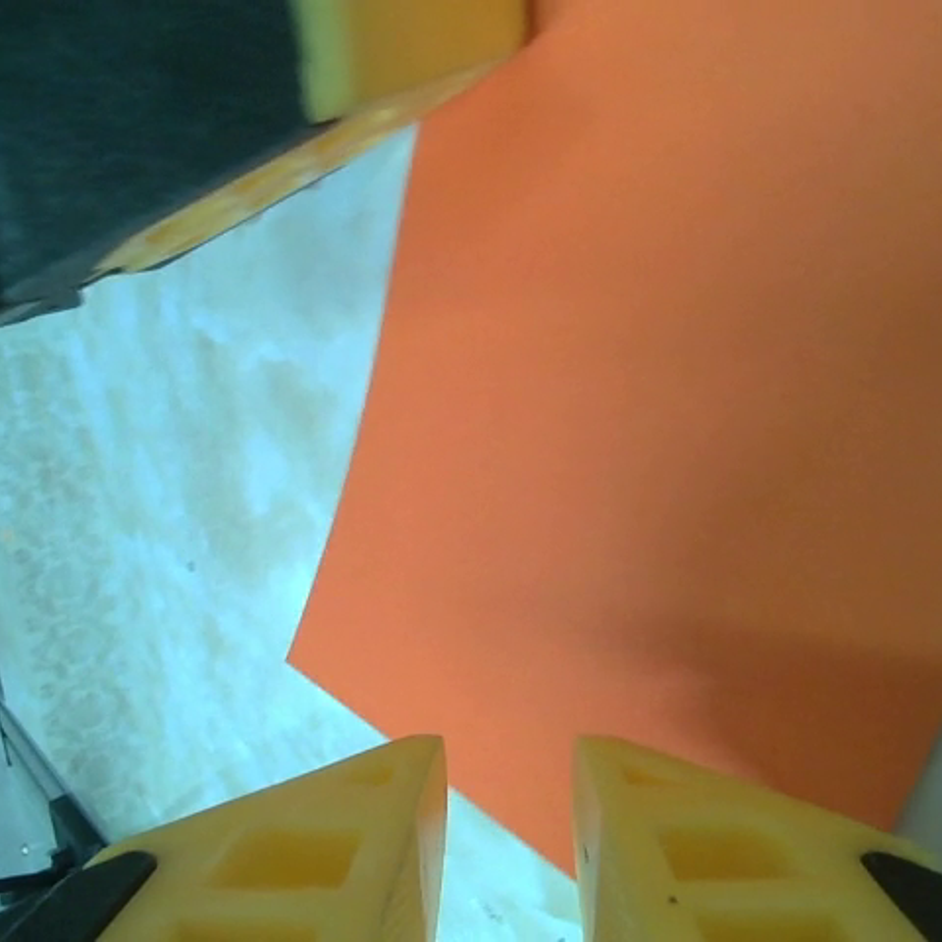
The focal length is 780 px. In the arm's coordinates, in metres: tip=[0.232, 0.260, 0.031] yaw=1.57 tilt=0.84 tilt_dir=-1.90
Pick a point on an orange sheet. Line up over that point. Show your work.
Orange sheet: pixel (756, 279)
Going straight down, the gripper lands at: (637, 702)
Offset right in the picture ≈ 0.015 m
Offset up in the picture ≈ 0.058 m
Picture right, in the arm's axes = (cos(yaw), sin(yaw)) = (cos(1.57), sin(1.57)) = (0.001, 1.000)
Picture up, in the arm's axes = (-sin(yaw), cos(yaw)) = (-1.000, 0.001)
Move = offset right × picture right + offset up × picture up = 0.015 × (0.001, 1.000) + 0.058 × (-1.000, 0.001) = (-0.058, 0.015) m
Goal = tip + move = (0.232, 0.260) + (-0.058, 0.015) = (0.174, 0.275) m
Length of the move = √((-0.058)² + 0.015²) = 0.060 m
Lined up before moving (within 0.02 m)? 0.060 ≥ 0.02, so no
